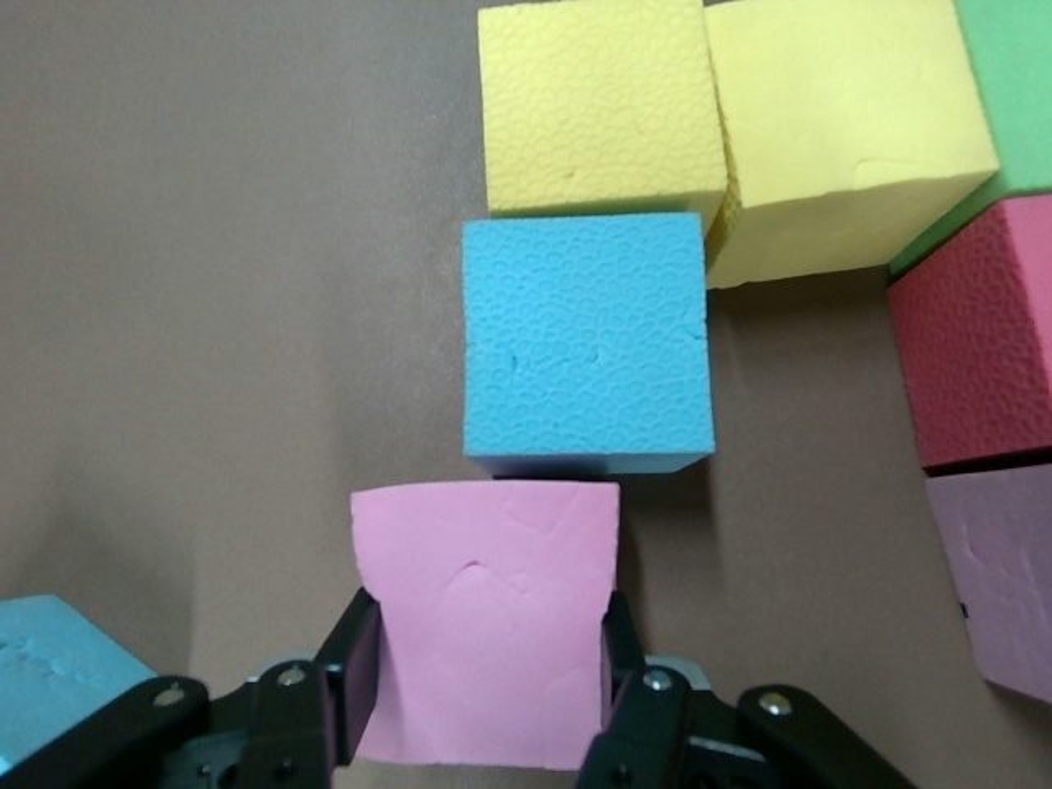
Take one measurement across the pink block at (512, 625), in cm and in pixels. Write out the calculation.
Real size: about 4.9 cm
Edges: (383, 625), (602, 625)
Apparent size = 602 - 383 = 219 px
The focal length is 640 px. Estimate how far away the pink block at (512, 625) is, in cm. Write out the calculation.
Distance from the camera = focal length * real size / apparent size = 640 * 4.9 / 219 = 14.3 cm
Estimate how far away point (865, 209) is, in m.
0.17
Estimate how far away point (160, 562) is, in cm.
21.0
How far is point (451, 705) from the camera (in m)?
0.14
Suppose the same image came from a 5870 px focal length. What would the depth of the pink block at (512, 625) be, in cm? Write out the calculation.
Distance from the camera = focal length * real size / apparent size = 5870 * 4.9 / 219 = 131.3 cm
